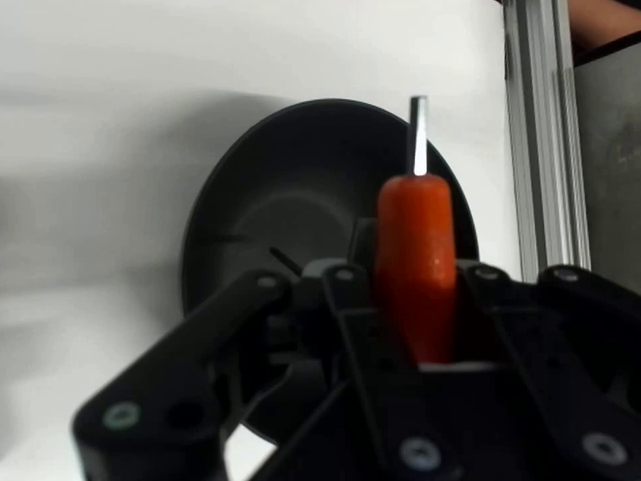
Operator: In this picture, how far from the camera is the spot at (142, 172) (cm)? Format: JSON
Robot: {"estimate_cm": 26.9}
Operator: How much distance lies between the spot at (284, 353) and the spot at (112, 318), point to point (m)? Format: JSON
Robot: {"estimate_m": 0.166}
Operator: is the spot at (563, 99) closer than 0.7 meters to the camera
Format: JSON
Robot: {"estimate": true}
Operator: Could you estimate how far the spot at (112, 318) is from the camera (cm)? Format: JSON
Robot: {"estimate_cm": 25.1}
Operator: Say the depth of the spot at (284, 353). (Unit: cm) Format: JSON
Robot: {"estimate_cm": 12.0}
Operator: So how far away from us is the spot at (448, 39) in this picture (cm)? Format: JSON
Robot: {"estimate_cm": 40.2}
